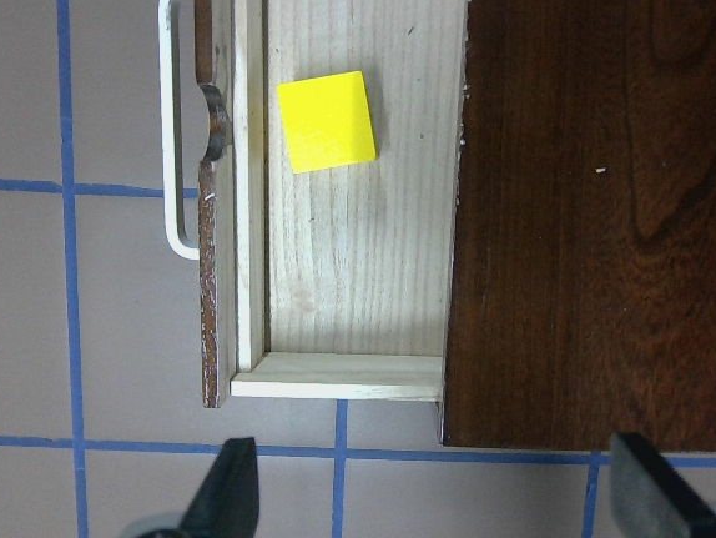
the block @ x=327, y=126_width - 0.05 m
